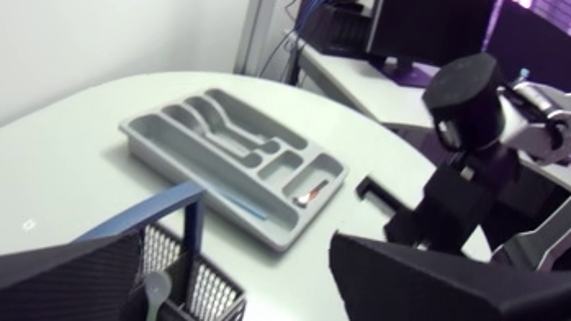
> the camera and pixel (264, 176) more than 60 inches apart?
No.
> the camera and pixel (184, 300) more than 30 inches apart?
No.
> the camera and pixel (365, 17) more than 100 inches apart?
No.
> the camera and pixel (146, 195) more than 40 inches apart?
No.
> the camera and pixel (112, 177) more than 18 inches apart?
Yes.
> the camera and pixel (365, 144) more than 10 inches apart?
Yes.
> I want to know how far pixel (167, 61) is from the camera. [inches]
41.9 inches.
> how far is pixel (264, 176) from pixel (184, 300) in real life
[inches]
11.7 inches.
